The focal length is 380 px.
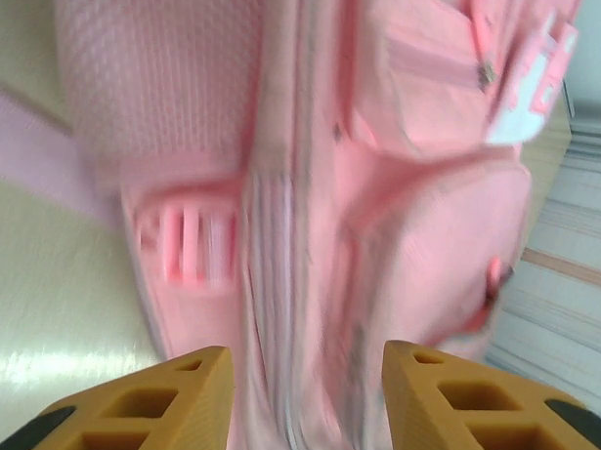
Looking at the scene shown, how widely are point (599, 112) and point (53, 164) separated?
36.37 inches

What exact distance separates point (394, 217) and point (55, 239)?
13.5 cm

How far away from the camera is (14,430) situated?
165 millimetres

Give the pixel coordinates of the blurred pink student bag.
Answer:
(315,184)

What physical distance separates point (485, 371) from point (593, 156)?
2.820 feet

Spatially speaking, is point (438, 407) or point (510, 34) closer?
point (438, 407)

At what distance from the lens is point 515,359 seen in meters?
0.736

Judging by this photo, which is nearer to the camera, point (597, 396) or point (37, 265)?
point (37, 265)

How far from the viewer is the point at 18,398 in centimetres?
16.2

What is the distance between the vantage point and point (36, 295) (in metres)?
0.154

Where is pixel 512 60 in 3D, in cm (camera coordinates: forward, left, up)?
(20.2, -11.4, 8.9)

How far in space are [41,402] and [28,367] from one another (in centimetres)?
2.1

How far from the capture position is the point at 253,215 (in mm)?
119

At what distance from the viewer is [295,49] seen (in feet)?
0.343

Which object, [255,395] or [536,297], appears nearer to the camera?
[255,395]

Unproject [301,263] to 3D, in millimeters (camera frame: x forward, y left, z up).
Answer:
(126, 0, -12)

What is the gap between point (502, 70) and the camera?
196mm

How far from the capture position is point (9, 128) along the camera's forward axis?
13.0 centimetres
